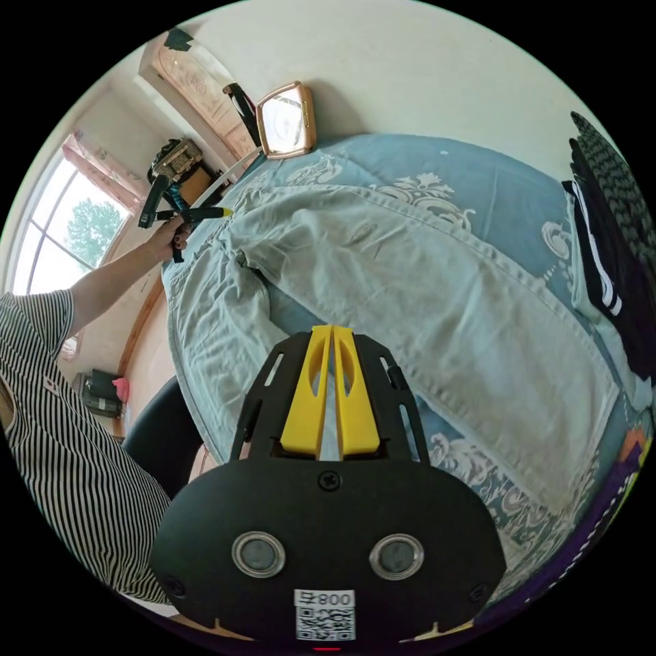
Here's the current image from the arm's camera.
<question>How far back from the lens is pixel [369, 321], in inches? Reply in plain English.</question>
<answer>Pixel [369, 321] appears at a camera distance of 10.8 in.</answer>
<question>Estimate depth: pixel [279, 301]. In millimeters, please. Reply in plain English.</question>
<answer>From the viewpoint of this photo, pixel [279, 301] is 358 mm away.</answer>
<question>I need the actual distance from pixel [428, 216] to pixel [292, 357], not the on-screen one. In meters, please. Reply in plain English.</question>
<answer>Between pixel [428, 216] and pixel [292, 357], the distance is 0.373 m.</answer>
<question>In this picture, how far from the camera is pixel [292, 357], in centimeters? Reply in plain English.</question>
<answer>The distance between the lens and pixel [292, 357] is 9.2 cm.</answer>
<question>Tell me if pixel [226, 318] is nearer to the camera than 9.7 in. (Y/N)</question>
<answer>N</answer>
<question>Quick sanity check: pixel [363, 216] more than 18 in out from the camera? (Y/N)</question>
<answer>N</answer>
